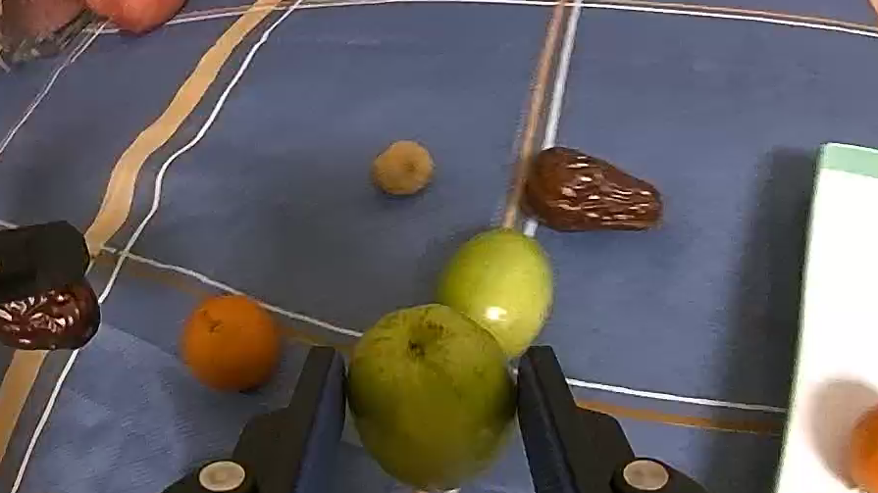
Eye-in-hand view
Would it be correct to say the small yellow fruit at (403,166) sits farther from the lens than the green apple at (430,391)?

yes

Suppose a cable pulls the green apple and the small yellow fruit at (403,166) toward the lens at the same speed. Does the green apple arrive first?

yes

